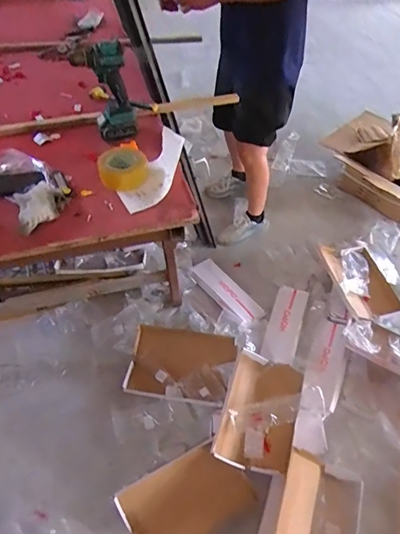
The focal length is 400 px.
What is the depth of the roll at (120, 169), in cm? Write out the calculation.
Opposite edges: (97, 168), (149, 169)
Actual size ~ 14.5 cm
Apparent size = sqrt((149 - 97)**2 + (169 - 168)**2) = 52 px
Depth = focal length * actual size / apparent size = 400 * 14.5 / 52 = 111.5 cm
